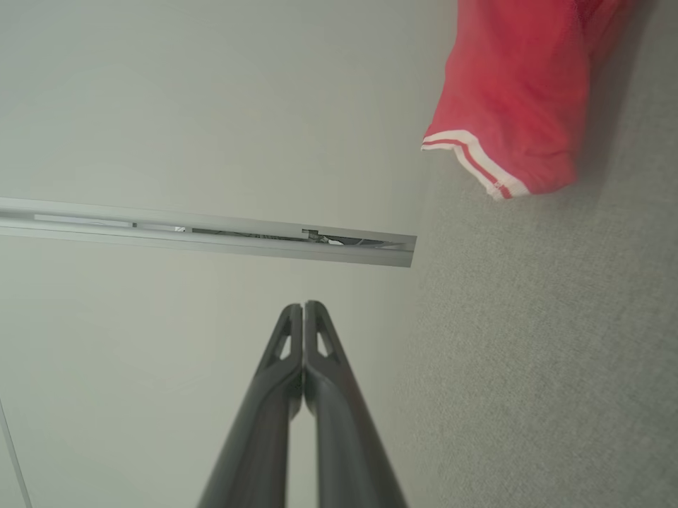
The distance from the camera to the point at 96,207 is 59.1 centimetres.
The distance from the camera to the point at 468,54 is 23.3 centimetres.
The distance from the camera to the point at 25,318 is 62.7 centimetres.
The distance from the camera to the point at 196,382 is 73.2 centimetres.
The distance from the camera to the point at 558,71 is 17.6 centimetres.
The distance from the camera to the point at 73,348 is 66.3 centimetres.
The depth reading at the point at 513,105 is 19.7 centimetres.
